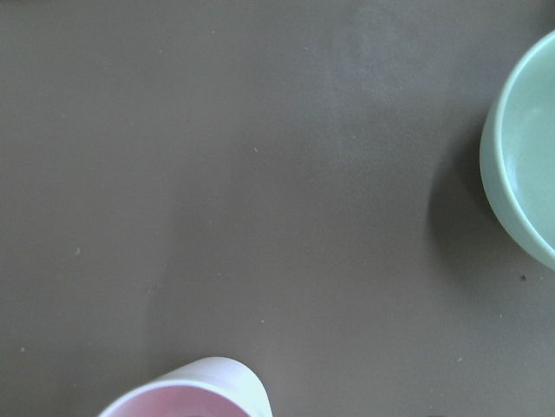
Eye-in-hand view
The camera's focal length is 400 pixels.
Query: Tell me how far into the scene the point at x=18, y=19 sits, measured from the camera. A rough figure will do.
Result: Approximately 10 in
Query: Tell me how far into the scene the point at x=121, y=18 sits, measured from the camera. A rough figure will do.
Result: Approximately 10 in
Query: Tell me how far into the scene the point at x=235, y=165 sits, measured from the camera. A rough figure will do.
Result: Approximately 9 in
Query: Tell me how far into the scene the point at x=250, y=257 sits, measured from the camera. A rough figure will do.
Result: Approximately 9 in
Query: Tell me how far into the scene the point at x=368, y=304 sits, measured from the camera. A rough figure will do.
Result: Approximately 9 in
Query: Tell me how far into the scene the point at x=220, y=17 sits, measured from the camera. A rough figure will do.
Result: Approximately 10 in
